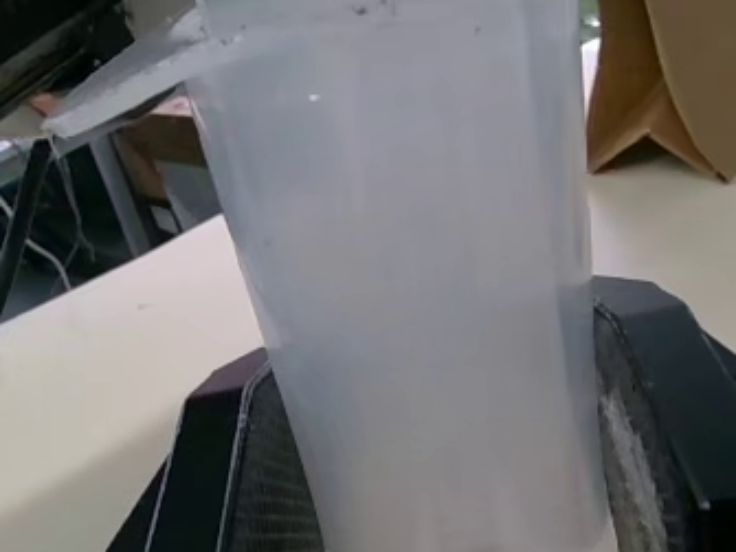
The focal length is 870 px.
Query: Please give distance of the spot at (x=238, y=517) from the spot at (x=460, y=399). (in centimeters)
Result: About 2.4 cm.
Query: Please report the distance between the lens and the spot at (x=310, y=5). (in centimeters)
Result: About 7.2 cm.
Query: How far away from the viewer does the spot at (x=477, y=216) sit, in centimeters?
Result: About 7.5 cm.
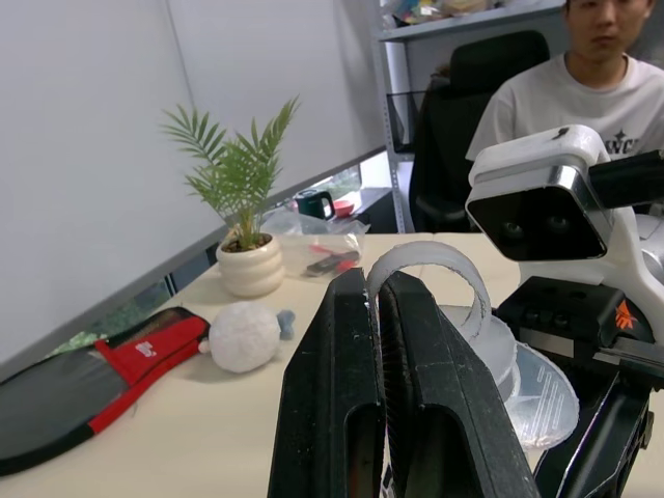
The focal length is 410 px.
Query: Please give distance of the spot at (x=520, y=97) from the spot at (x=634, y=294). (in centimeters)
Result: About 106.7 cm.
Query: Please report the distance between the lens and the spot at (x=520, y=97). (in centimeters)
Result: About 106.0 cm.
Query: How far away from the viewer does the spot at (x=634, y=294) sit, in centimeters?
Result: About 15.4 cm.
